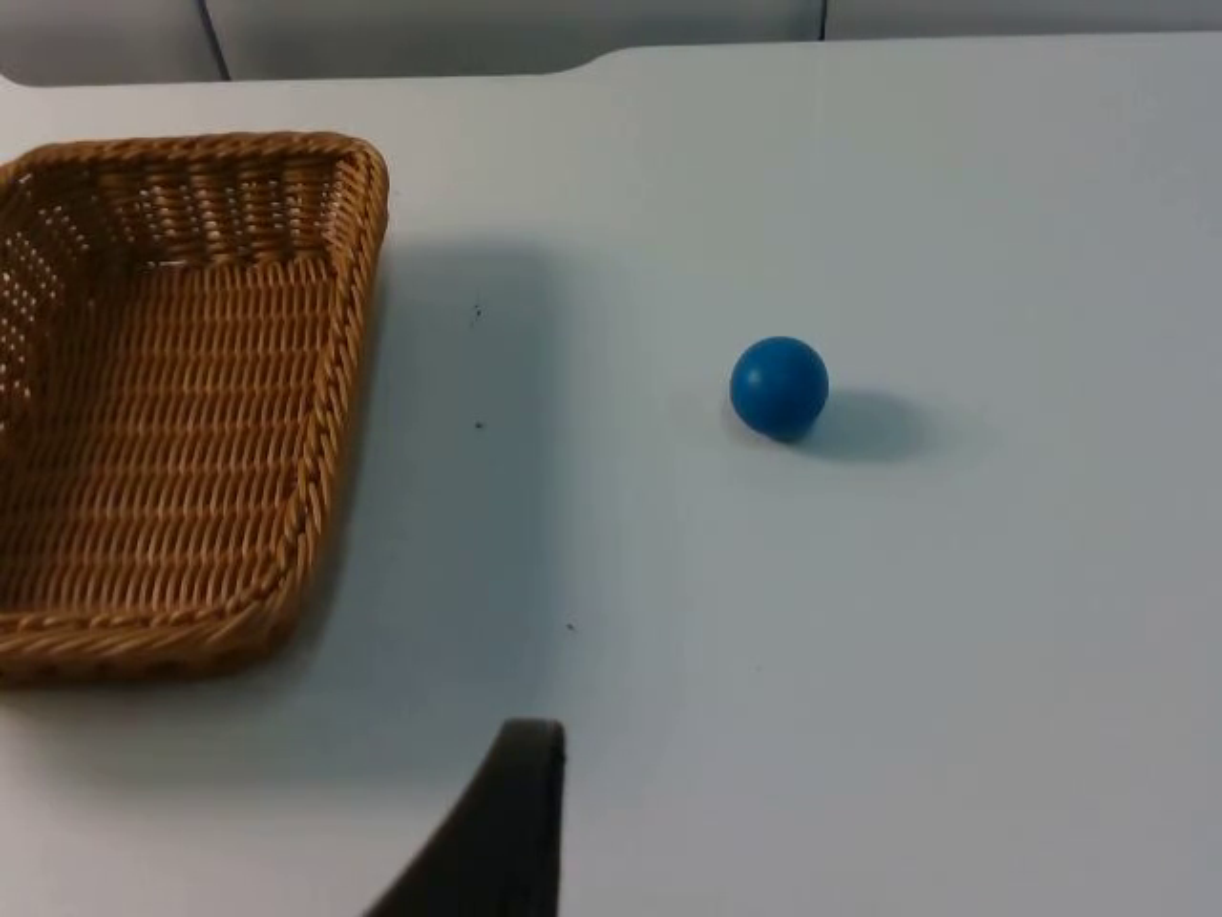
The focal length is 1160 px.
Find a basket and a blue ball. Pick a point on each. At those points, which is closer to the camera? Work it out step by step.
Basket: pixel (188, 276), depth ≈ 59.5 cm
Blue ball: pixel (778, 381), depth ≈ 49.6 cm
Comparison: 49.6 < 59.5
Answer: blue ball
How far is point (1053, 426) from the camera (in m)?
0.521
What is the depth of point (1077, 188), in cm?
63.2
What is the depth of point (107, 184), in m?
0.571
